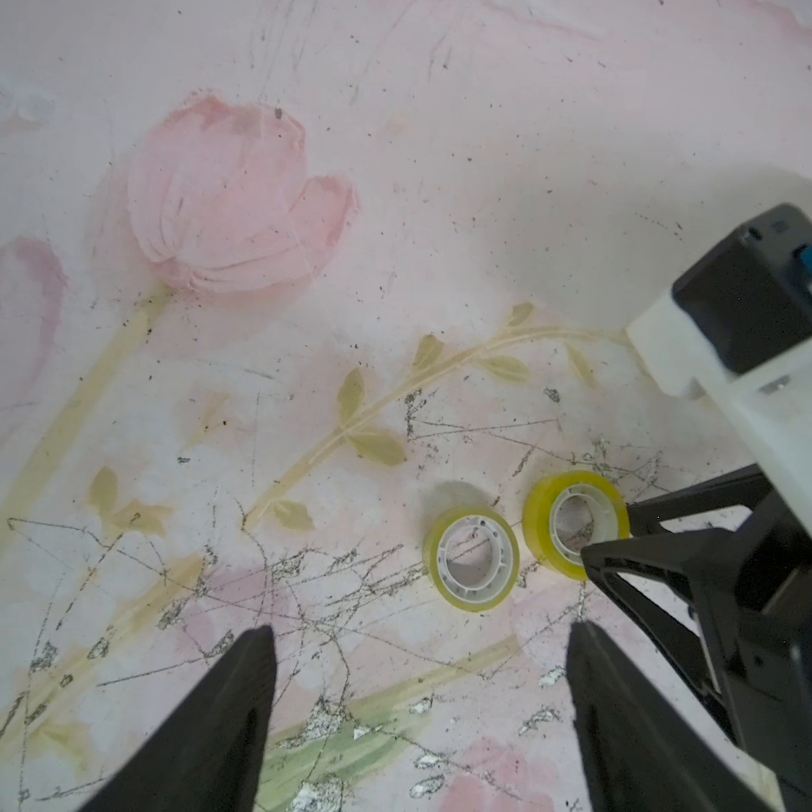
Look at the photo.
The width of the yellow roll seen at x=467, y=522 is 0.043 meters.
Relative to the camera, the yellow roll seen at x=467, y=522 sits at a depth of 0.211 meters.
